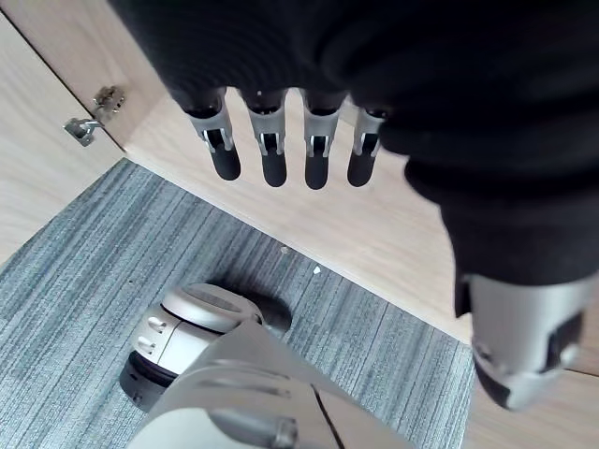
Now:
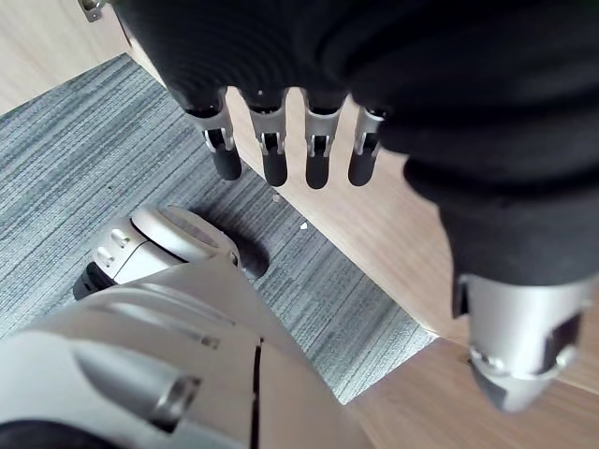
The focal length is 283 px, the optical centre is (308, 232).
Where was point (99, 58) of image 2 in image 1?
[99, 171]
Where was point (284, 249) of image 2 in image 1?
[303, 297]
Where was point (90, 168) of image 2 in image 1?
[110, 268]
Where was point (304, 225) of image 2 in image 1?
[317, 269]
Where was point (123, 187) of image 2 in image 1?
[142, 278]
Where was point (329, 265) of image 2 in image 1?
[351, 302]
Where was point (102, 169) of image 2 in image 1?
[121, 266]
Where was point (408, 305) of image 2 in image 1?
[443, 324]
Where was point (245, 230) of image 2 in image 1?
[262, 288]
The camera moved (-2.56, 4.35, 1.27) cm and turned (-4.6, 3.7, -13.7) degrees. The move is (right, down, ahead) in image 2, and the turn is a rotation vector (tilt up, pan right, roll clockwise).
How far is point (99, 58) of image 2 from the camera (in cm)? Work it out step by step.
In image 1: (99, 171)
Lens distortion: small
With the camera's turn undone = (99, 171) rotated by (4.6, -3.7, 13.7) degrees = (88, 89)
Shift in y = 89 - 58 = 31 px
Pixels from centre = 89 - 232 = -143 px
Depth = (focal length · move down - pixels from centre · move ahead) / shift = (283 · 4.35 - (-143) · 1.27) / 31 = (1231.05 - (-181.61)) / 31 = 1412.66 / 31 = 45.6 cm
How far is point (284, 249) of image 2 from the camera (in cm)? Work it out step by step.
In image 1: (303, 297)
Lens distortion: small
With the camera's turn undone = (303, 297) rotated by (4.6, -3.7, 13.7) degrees = (273, 269)
Shift in y = 269 - 249 = 20 px
Pixels from centre = 269 - 232 = 37 px
Depth = (focal length · move down - pixels from centre · move ahead) / shift = (283 · 4.35 - 37 · 1.27) / 20 = (1231.05 - 46.99) / 20 = 1184.06 / 20 = 59.2 cm
